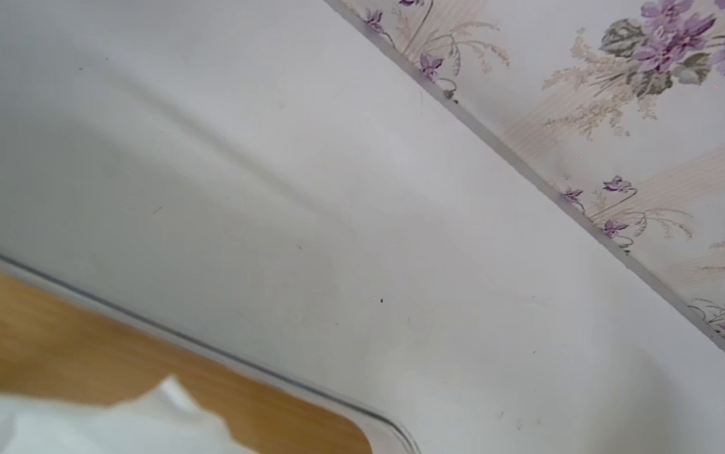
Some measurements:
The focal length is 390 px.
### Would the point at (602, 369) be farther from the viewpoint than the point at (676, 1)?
yes

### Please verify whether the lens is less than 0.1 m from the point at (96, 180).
no

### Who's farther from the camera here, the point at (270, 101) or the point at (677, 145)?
the point at (677, 145)

